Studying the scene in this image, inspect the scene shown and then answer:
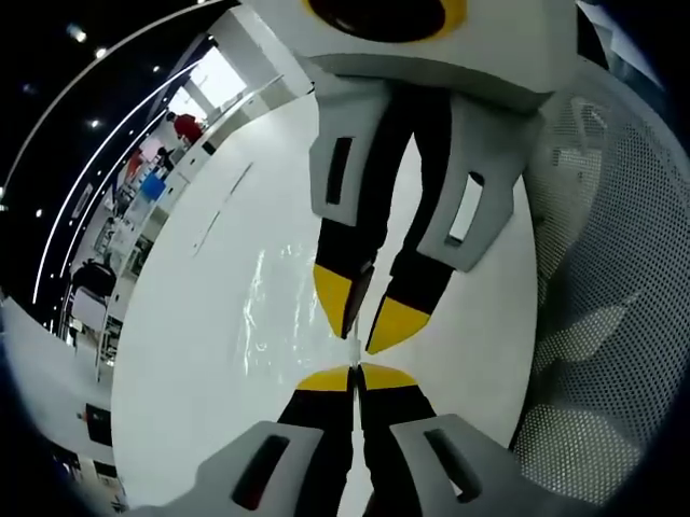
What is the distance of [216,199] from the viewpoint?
0.54m

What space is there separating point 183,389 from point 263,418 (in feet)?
0.65

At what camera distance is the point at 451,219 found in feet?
0.23

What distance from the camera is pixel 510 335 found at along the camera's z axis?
0.14 meters

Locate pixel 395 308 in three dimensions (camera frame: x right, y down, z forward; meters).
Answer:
(0.019, 0.022, 0.098)

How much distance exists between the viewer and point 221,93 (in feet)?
11.78

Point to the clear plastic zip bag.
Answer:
[283,299]

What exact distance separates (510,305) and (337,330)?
0.465ft

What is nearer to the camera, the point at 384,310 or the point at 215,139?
the point at 384,310

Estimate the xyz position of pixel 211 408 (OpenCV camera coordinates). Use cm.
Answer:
(-18.9, 20.3, 21.7)

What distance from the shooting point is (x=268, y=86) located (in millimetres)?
2565

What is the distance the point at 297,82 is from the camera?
2963mm

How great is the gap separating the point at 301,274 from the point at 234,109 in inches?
131.83

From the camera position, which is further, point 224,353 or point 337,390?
point 224,353

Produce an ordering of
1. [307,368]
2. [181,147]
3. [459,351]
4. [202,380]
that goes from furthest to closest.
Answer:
1. [181,147]
2. [202,380]
3. [307,368]
4. [459,351]

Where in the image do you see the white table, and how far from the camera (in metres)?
(184, 366), 0.277 metres

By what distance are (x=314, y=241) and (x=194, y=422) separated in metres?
0.34

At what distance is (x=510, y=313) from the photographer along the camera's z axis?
149mm

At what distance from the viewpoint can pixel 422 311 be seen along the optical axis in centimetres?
9.3
